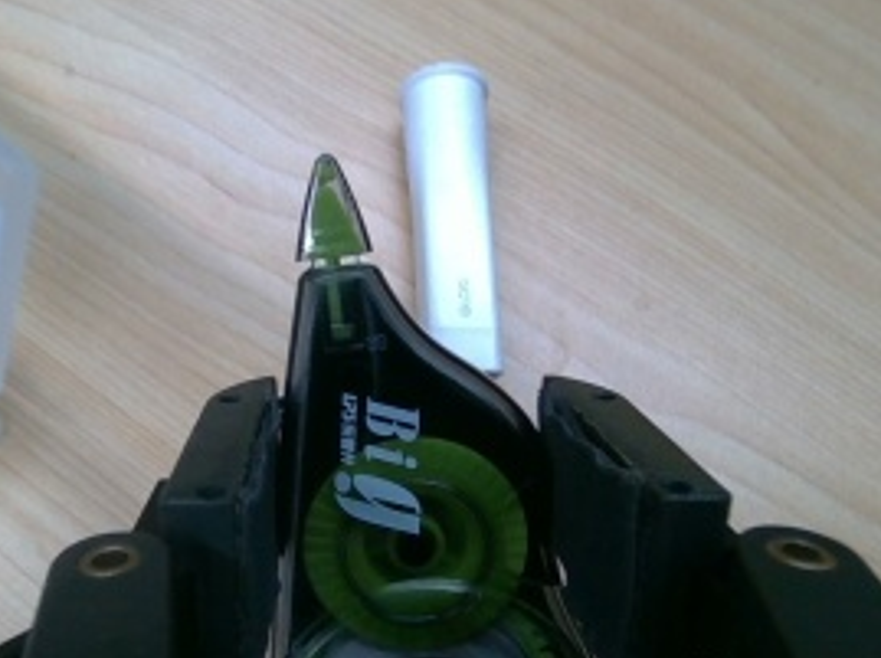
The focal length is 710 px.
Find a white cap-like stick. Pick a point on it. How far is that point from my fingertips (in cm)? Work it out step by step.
Where the fingertips would meet: pixel (405, 424), depth ≈ 11.2 cm
White cap-like stick: pixel (450, 211), depth ≈ 19.4 cm
Ahead = object depth - fingertip depth = 19.4 - 11.2 = 8.2 cm
Right of the fingertips ≈ 1.9 cm
Down from the fingertips ≈ -5.3 cm
Distance = √(ahead² + right² + down²) = √(8.2² + 1.9² + (-5.3)²) = 9.9 cm
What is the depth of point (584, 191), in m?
0.223
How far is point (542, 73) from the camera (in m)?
0.233
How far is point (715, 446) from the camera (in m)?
0.205
